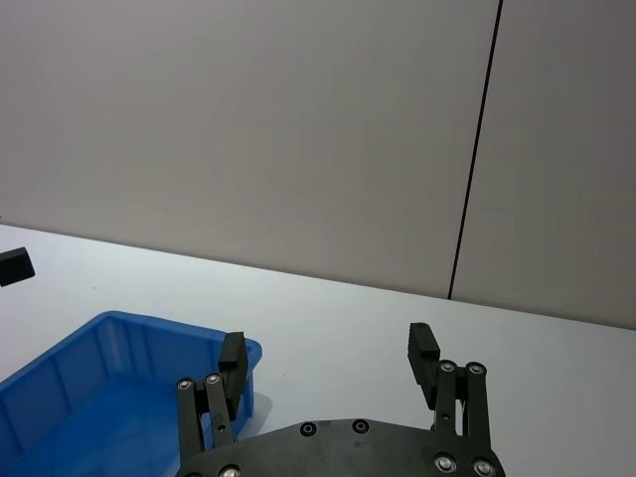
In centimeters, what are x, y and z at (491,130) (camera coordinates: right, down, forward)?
(21.4, -13.3, 47.7)

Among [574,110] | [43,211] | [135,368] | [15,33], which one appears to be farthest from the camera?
[43,211]

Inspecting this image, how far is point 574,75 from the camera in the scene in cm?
43.0

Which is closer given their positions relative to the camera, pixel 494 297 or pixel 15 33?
pixel 494 297

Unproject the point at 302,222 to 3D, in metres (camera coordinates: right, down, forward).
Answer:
(-0.021, -0.026, 0.603)

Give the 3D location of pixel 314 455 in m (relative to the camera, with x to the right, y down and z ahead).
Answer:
(0.000, 0.053, 0.096)

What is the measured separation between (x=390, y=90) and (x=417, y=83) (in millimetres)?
35

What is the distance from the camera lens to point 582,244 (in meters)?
0.493

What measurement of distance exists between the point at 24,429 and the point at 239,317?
0.811 feet

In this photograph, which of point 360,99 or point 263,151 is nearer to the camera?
point 360,99

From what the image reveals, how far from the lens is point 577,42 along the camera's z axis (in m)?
0.418

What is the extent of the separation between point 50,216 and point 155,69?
0.384 meters

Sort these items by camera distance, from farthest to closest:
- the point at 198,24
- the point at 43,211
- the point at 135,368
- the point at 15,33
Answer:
the point at 43,211
the point at 15,33
the point at 198,24
the point at 135,368

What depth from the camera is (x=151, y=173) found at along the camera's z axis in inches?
25.36

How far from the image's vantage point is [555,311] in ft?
1.768

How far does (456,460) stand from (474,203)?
468 millimetres

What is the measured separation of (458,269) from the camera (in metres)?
0.556

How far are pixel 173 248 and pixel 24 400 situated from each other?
1.292 ft

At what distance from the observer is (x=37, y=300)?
0.537 m

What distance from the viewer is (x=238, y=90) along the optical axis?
21.85 inches

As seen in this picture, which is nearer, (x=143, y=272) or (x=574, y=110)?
(x=574, y=110)

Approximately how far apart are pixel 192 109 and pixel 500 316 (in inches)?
20.92

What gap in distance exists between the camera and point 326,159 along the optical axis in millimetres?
554
